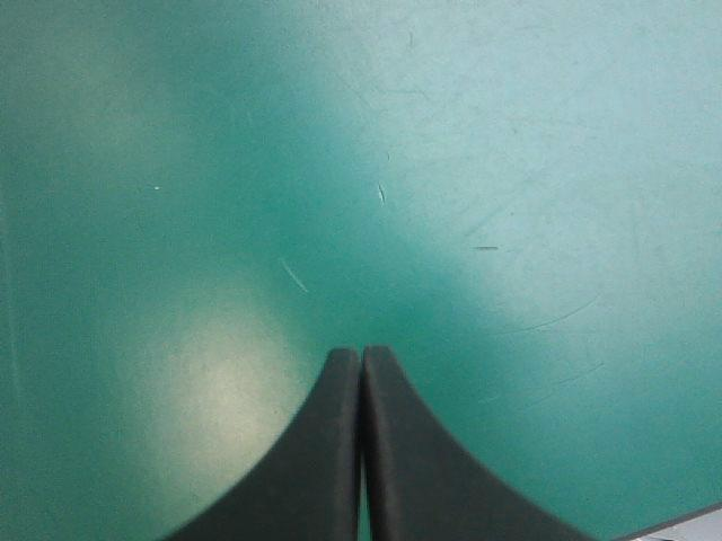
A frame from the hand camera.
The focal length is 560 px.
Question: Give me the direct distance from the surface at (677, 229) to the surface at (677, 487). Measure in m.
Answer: 0.098

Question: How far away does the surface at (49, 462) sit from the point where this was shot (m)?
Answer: 0.252

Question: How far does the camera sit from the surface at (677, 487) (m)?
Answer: 0.211

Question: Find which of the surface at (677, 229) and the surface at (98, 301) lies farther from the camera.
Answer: surface at (98, 301)

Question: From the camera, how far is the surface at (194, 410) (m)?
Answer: 0.243

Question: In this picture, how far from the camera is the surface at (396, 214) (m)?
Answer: 0.237

